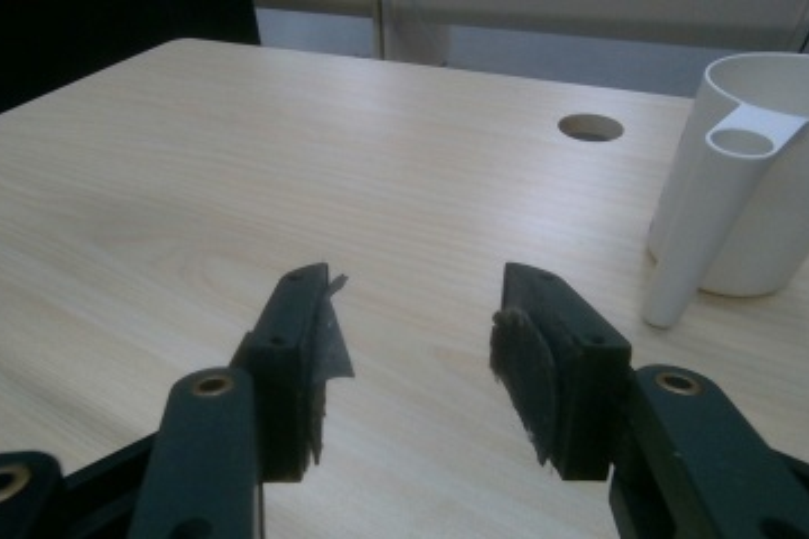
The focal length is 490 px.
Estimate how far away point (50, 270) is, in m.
0.31
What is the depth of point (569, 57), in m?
1.99
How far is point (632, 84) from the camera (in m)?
1.79
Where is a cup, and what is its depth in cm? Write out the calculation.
Pixel: (771, 84)
Edges: (743, 296), (758, 54)
Size in the image = √((758 − 743)² + (296 − 54)²) = 242 px
Real size ≈ 11.7 cm
Depth = focal length × real size / size in the image = 490 × 11.7 / 242 = 23.7 cm
